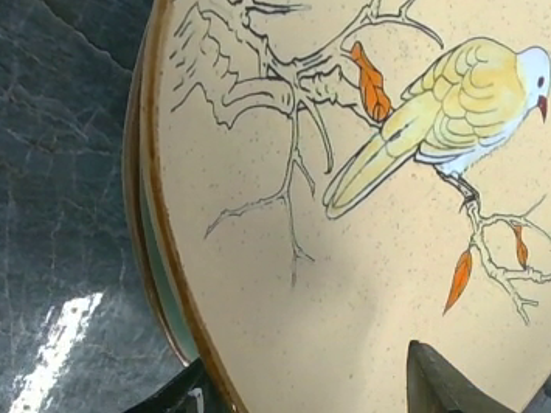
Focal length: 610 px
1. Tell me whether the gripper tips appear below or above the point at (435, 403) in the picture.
above
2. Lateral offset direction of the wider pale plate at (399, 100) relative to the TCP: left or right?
right
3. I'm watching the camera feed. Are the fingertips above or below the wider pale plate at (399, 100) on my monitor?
below
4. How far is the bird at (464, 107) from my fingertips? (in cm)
8.9 cm
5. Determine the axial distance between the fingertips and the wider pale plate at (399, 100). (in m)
0.064 m
